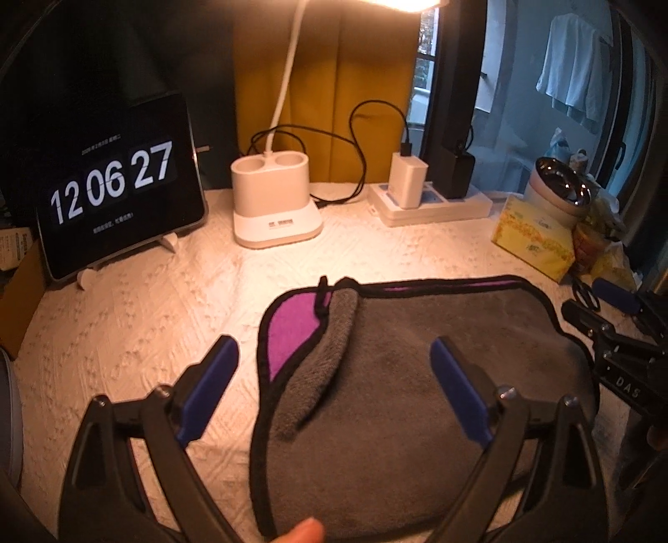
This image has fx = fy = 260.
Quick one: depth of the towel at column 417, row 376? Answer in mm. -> The camera is 159 mm from the towel at column 417, row 376.
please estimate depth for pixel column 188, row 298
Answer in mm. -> 211 mm.
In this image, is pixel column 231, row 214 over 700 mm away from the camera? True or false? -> false
